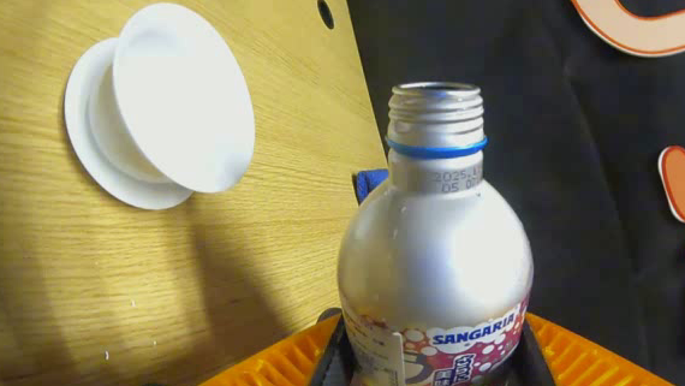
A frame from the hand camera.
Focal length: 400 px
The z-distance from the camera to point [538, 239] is 455 millimeters.
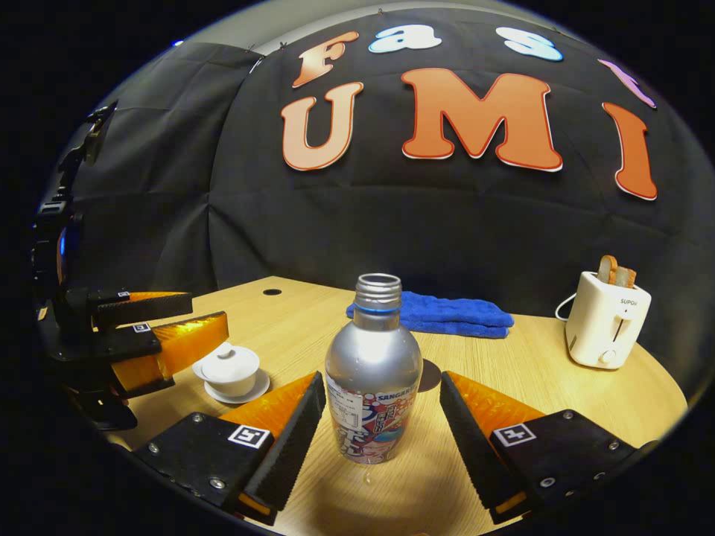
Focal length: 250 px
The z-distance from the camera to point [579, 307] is 288 millimeters.
